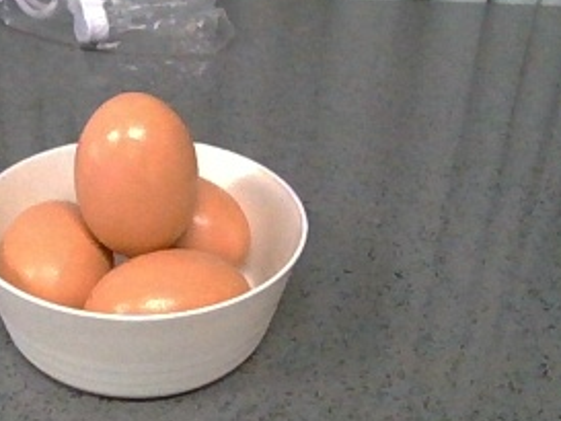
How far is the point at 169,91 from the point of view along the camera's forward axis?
1.645 ft

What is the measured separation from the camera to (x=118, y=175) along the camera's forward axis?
10.31 inches

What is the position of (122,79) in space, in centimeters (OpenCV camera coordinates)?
(-10.1, -8.4, 51.2)

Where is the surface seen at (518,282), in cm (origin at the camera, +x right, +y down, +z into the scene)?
(9.6, 3.0, 35.2)

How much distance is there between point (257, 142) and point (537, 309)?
6.94 inches

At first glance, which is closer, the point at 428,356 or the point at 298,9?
the point at 428,356

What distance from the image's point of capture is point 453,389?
0.291 metres

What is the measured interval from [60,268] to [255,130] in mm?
214

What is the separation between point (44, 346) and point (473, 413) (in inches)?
5.63

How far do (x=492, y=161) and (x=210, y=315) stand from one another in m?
0.251

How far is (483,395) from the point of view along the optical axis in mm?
290

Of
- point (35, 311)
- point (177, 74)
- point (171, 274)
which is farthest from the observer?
point (177, 74)

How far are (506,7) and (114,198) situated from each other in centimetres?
52.0

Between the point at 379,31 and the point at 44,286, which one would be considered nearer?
the point at 44,286

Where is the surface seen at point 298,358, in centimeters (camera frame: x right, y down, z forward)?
(0.6, 5.3, 29.7)

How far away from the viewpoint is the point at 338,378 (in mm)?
289

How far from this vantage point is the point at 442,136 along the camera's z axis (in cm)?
47.1

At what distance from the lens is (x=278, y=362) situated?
0.294 m

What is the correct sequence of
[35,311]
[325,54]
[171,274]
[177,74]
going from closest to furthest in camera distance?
[35,311]
[171,274]
[177,74]
[325,54]

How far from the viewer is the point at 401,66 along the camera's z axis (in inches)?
22.33

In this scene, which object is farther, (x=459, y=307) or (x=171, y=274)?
(x=459, y=307)

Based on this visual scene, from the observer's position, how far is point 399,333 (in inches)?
12.39

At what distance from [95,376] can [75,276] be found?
35 mm
